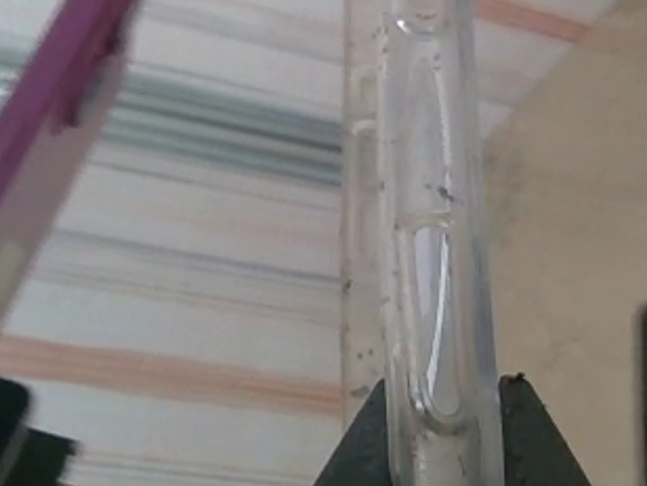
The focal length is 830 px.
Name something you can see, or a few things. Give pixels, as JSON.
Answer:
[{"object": "clear phone case", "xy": [408, 169]}]

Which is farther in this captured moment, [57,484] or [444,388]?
[57,484]

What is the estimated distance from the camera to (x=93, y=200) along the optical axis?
84.9cm

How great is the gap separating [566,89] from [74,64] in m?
0.563

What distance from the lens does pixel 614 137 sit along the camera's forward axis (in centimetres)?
55.9

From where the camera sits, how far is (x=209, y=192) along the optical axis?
2.864 feet

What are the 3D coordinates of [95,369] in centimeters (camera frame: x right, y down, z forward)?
(-20.4, 11.2, 81.2)

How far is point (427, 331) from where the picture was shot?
0.077 m

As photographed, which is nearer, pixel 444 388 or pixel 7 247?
pixel 444 388

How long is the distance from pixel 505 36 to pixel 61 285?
0.471 meters

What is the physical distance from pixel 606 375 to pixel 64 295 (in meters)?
0.517

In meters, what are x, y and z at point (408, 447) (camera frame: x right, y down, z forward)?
(0.008, 0.018, 0.075)

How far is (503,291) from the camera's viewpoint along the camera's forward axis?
72.8 cm

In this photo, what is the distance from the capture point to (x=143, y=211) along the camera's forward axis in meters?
0.856

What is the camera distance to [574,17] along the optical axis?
0.626m

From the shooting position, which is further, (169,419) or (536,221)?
(169,419)

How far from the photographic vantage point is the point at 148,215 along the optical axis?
0.855 meters

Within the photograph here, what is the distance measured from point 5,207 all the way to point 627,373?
421mm
